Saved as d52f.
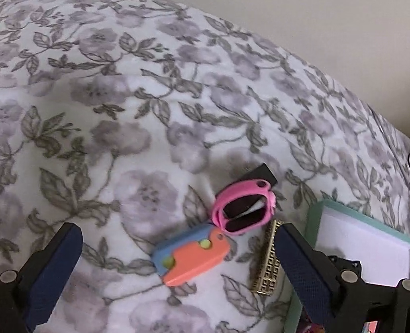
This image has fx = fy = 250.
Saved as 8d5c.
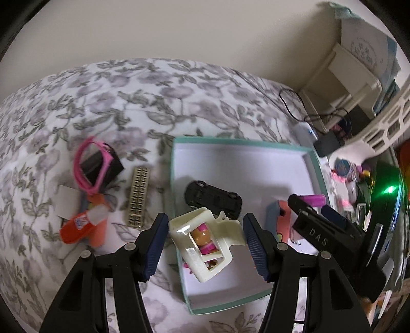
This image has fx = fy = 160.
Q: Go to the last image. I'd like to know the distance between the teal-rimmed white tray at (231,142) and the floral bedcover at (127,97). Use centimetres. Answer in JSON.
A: {"estimate_cm": 21.8}
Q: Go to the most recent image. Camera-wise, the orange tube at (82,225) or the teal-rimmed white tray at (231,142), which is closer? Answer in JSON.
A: {"estimate": "orange tube"}
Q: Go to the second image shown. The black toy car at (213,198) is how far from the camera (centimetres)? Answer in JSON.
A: {"estimate_cm": 19.5}
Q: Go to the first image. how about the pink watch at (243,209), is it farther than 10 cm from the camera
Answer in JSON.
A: {"estimate": true}
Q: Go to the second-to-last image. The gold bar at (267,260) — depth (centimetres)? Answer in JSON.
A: {"estimate_cm": 23.0}
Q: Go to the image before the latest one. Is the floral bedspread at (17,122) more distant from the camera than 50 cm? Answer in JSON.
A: {"estimate": false}
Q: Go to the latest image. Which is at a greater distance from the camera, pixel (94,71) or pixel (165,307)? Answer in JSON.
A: {"estimate": "pixel (94,71)"}
